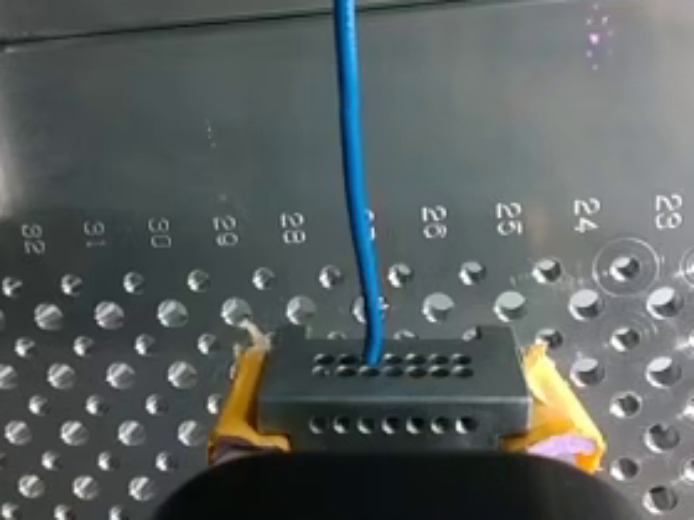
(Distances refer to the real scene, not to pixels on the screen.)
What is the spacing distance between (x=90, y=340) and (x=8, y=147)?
0.202 ft

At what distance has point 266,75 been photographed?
0.200 metres

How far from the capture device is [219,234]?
216mm

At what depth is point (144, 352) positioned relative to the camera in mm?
233

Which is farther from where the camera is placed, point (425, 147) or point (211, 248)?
point (211, 248)

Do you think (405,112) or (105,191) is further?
(105,191)

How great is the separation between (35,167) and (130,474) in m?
0.101

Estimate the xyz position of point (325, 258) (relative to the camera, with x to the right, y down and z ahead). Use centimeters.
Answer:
(-0.6, 0.0, 21.2)

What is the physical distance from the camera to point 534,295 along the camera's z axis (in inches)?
7.98

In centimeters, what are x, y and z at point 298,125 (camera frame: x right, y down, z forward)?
(-1.3, -3.6, 20.2)

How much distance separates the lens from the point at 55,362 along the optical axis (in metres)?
0.239

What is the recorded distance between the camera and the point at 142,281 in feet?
0.741

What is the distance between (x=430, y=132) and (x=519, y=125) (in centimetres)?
2.3

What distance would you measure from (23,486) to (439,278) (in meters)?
0.159

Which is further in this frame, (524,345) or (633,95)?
(524,345)

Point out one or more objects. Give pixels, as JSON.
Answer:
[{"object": "blue cable", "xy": [353, 137]}]

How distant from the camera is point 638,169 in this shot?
188 millimetres

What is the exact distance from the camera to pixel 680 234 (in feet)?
0.625
